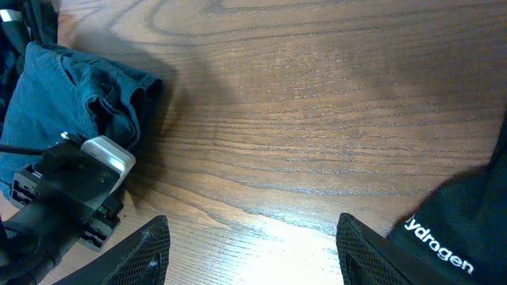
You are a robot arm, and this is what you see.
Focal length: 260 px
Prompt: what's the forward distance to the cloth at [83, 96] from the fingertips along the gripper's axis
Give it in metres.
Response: Roughly 0.180 metres.

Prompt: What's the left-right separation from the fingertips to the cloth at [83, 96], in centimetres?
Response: 17.0 centimetres to the left.

